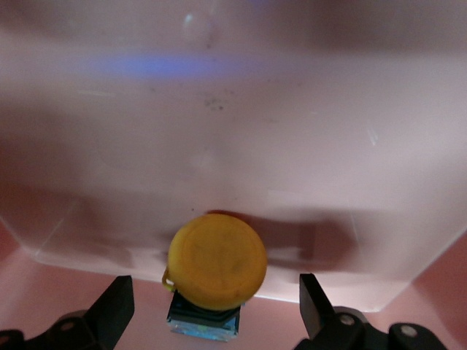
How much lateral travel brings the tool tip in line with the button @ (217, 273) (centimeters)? The left/right displacement of the button @ (217, 273) relative to the tool tip is 0.3 centimeters to the right.
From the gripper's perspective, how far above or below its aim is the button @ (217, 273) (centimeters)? For the arm to point straight at the button @ (217, 273), its up/down shift in the gripper's own frame is 2.9 centimeters up.
